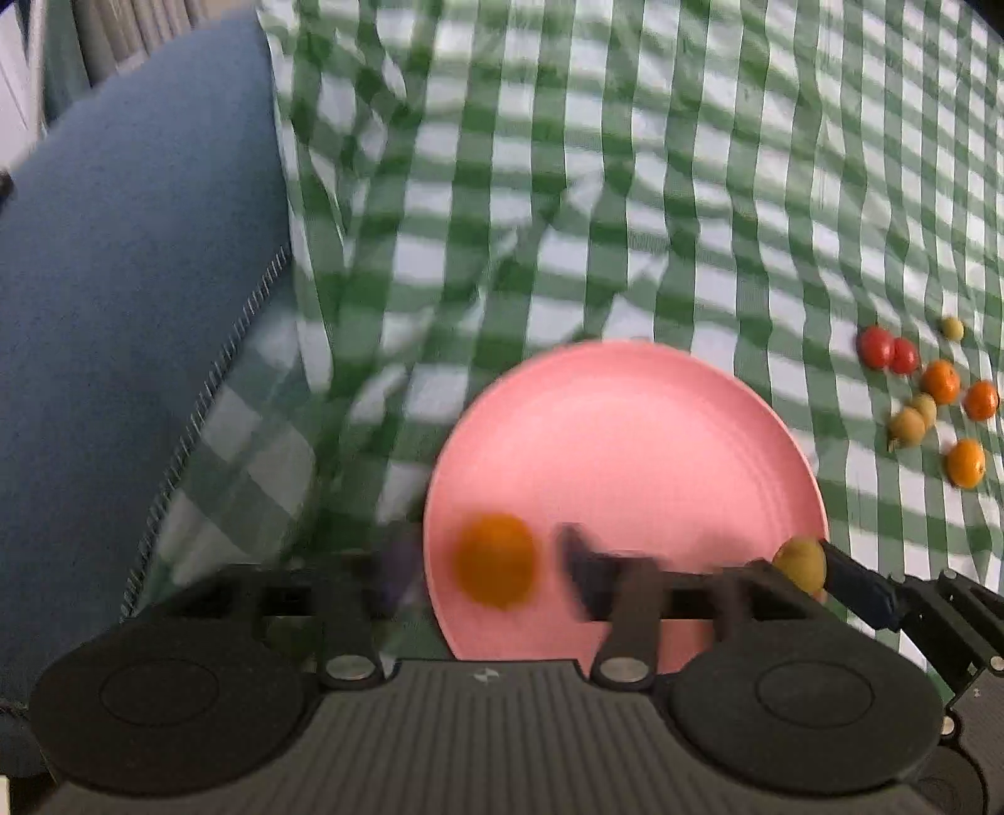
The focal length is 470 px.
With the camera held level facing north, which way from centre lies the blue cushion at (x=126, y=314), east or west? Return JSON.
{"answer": "west"}
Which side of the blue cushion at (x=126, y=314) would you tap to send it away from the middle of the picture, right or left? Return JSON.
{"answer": "right"}
